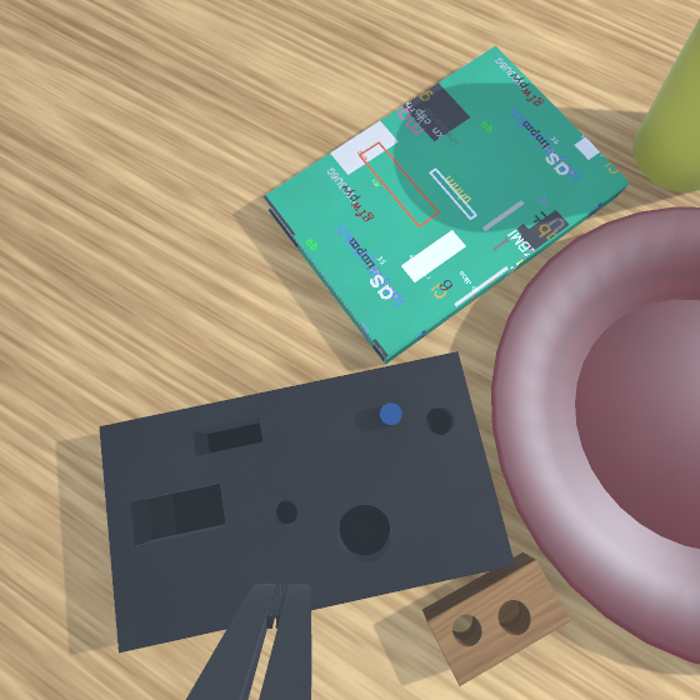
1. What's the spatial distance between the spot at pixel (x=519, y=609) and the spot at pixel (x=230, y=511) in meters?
0.163
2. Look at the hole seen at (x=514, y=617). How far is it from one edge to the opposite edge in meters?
0.016
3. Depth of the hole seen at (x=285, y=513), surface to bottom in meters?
0.009
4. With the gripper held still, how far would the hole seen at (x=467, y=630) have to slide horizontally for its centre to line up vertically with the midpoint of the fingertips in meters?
0.089
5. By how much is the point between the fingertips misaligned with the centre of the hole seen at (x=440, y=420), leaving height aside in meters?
0.090
